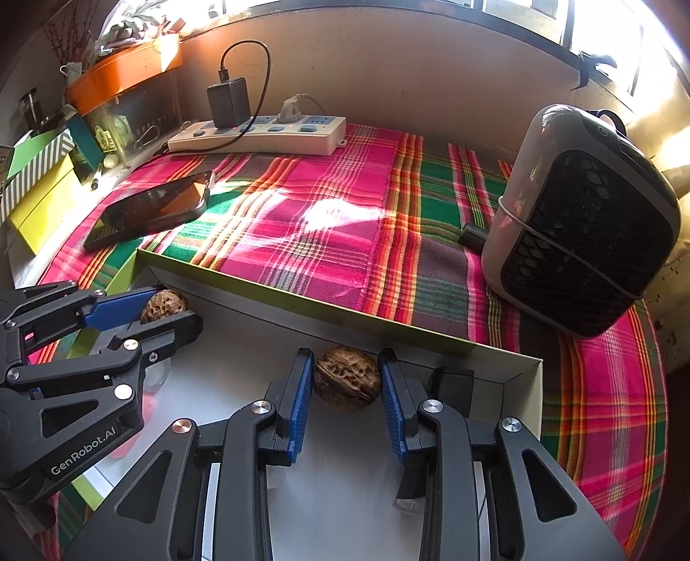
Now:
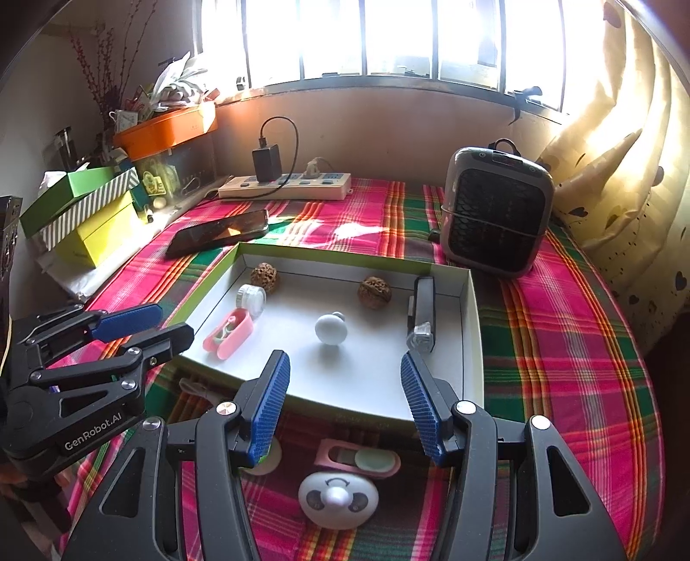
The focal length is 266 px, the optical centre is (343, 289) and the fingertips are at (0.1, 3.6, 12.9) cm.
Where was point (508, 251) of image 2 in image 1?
[589, 305]
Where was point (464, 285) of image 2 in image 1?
[523, 376]
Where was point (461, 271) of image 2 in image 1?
[525, 358]
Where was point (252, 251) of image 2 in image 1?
[160, 264]
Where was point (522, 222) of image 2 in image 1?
[626, 269]
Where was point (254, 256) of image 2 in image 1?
[163, 271]
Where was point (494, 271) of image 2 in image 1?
[559, 328]
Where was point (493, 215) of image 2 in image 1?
[590, 245]
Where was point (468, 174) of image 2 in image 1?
[574, 160]
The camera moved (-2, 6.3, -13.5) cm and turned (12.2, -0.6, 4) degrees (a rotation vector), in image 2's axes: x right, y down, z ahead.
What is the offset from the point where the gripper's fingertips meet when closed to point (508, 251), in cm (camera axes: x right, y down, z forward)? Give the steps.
Match in image 1: (589, 305)
Lens distortion: too large to triangulate
Estimated depth: about 23.6 cm
Right of the camera: about 17.2 cm
Down from the camera: about -4.0 cm
Offset = (right, down, depth) - fingertips = (17.2, -4.0, 23.6) - (0.1, 3.6, 12.9) = (17.1, -7.6, 10.7) cm
Would closing now pinch that exact spot? no
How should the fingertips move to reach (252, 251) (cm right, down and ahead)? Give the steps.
Match in image 1: (160, 264)
Lens distortion: too large to triangulate
Estimated depth: about 27.5 cm
Right of the camera: about -9.8 cm
Down from the camera: about -4.1 cm
Offset = (right, down, depth) - fingertips = (-9.8, -4.1, 27.5) - (0.1, 3.6, 12.9) = (-9.9, -7.7, 14.6) cm
Would closing now pinch that exact spot? no
